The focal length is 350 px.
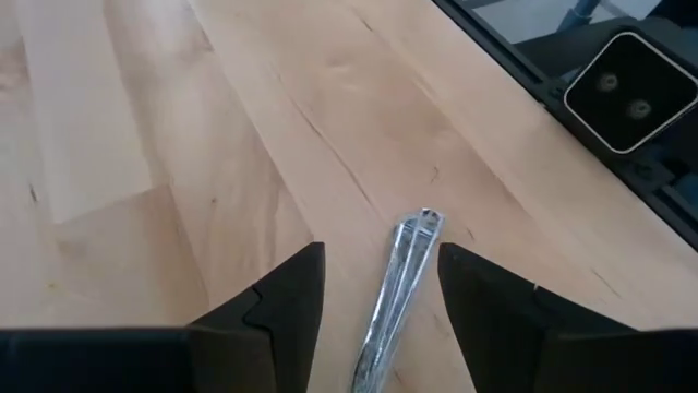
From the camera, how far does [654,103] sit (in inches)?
5.95

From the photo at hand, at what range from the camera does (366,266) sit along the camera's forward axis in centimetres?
14.3

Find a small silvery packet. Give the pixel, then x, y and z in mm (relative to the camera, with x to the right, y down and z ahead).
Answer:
[398, 288], at (18, 34, 136)

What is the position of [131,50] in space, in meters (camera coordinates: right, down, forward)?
(-0.123, -0.083, 0.195)

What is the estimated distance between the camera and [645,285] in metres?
0.15

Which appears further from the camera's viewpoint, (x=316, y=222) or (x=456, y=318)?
(x=316, y=222)

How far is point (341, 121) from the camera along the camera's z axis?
0.18 m

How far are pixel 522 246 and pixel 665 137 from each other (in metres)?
0.08

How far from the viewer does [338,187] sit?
0.16m

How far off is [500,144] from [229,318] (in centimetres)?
16.0

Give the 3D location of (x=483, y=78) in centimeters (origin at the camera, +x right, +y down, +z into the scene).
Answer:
(7.7, -7.1, 20.5)

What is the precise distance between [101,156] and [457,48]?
0.661 feet

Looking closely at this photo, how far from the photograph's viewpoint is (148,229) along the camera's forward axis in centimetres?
14.4

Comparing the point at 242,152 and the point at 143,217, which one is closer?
the point at 143,217

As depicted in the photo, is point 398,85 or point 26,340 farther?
point 398,85

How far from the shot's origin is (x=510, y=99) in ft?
0.65

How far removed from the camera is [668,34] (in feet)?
0.49

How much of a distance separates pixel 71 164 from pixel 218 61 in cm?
8.9
